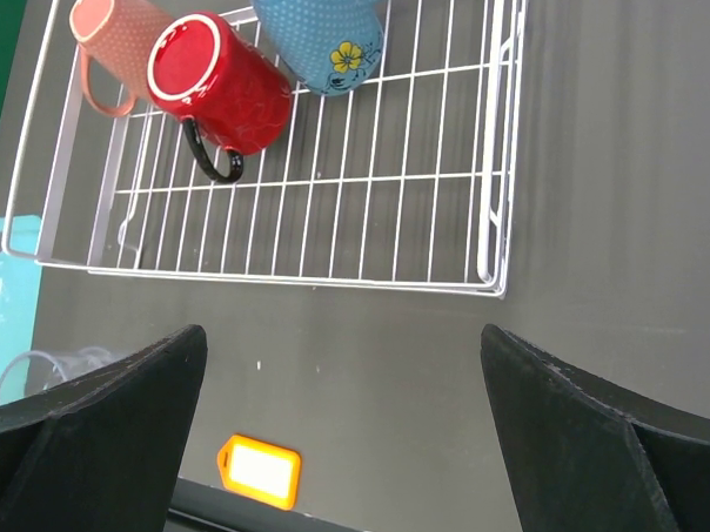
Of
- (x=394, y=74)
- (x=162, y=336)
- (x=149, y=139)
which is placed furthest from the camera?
(x=149, y=139)

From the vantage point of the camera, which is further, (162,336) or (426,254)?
(162,336)

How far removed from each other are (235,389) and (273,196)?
0.188 meters

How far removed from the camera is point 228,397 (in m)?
0.436

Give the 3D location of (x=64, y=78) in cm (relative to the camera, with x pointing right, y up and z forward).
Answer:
(-39.6, 25.6, 62.2)

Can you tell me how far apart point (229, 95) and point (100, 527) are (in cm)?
32.1

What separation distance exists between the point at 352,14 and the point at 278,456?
1.186ft

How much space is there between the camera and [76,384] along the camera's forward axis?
0.093m

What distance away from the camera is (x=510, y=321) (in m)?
0.347

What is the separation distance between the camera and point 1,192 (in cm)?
63.9

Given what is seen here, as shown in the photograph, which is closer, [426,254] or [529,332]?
[529,332]

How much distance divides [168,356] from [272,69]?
32.8cm

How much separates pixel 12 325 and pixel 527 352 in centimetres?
67.2

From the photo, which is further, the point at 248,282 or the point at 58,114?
the point at 58,114

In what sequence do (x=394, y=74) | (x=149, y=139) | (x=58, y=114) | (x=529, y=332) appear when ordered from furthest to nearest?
(x=58, y=114) > (x=149, y=139) > (x=394, y=74) > (x=529, y=332)

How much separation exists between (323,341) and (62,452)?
13.14 inches

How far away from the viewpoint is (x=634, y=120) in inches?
13.20

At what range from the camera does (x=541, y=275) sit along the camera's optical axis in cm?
34.4

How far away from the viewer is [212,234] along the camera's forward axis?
0.474 meters

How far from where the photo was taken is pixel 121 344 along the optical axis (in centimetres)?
50.1

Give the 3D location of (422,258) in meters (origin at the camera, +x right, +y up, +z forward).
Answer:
(0.056, 0.006, 0.381)

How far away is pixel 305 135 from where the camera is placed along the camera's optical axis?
447mm

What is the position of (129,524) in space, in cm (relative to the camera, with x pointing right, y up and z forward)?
(-4.8, -5.6, 9.7)
